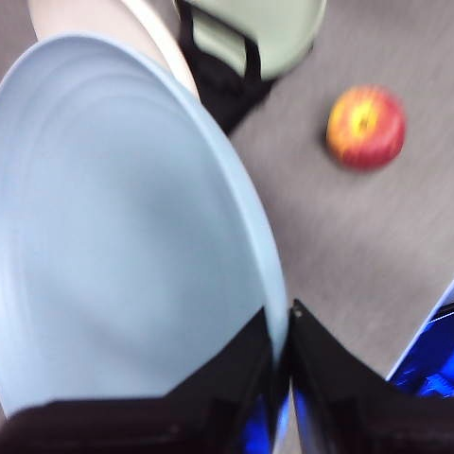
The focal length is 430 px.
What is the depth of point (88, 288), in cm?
20.1
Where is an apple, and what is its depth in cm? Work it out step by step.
Position in the image: (365, 130)
Edges: (361, 169), (371, 86)
Apparent size = √((371 − 361)² + (169 − 86)²) = 84 px
Real size ≈ 7.8 cm
Distance = focal length × real size / apparent size = 430 × 7.8 / 84 = 39.9 cm
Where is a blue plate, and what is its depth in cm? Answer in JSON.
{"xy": [126, 255], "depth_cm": 18.9}
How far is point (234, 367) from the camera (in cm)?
9.0
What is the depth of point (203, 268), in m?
0.161
